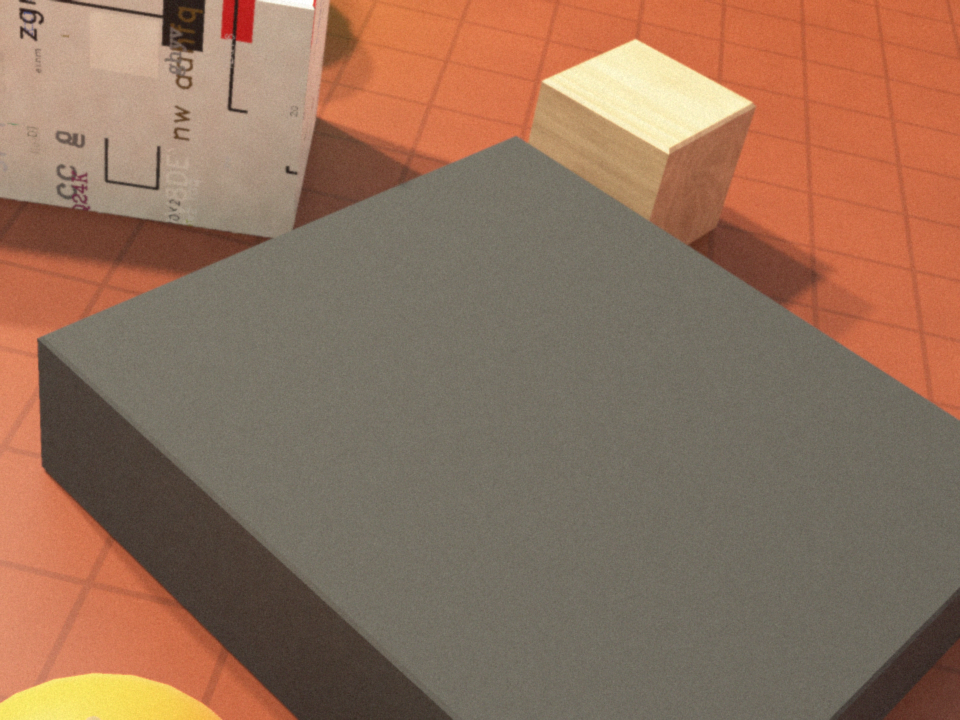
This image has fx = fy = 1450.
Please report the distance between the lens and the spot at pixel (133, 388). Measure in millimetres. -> 301
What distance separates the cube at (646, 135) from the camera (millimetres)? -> 405
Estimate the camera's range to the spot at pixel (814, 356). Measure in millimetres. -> 350
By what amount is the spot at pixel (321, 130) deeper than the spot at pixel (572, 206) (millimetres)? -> 83
